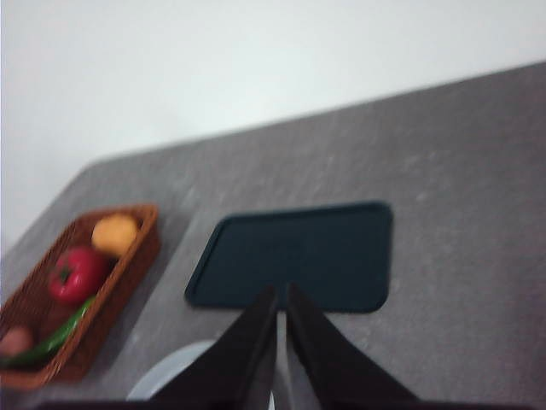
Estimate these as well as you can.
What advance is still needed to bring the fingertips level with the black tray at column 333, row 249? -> About 322 mm
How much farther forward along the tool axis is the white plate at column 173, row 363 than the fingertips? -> About 236 mm
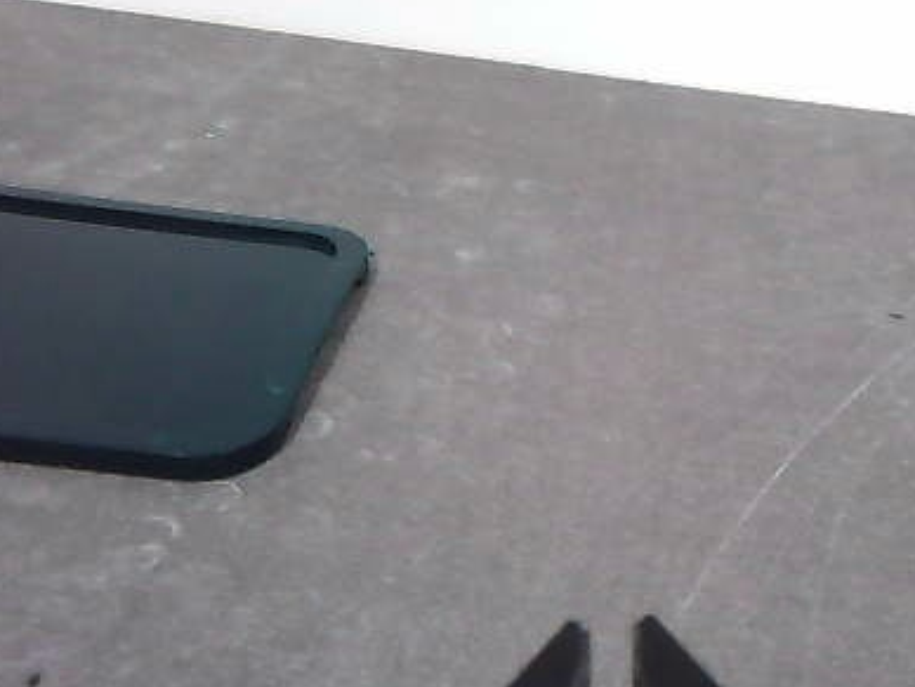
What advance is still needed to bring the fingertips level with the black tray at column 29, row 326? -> About 242 mm
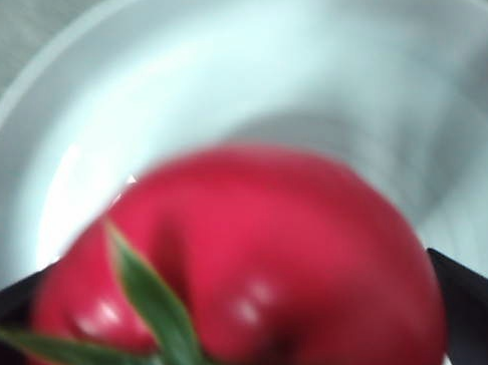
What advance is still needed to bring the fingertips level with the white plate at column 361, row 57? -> About 25 mm
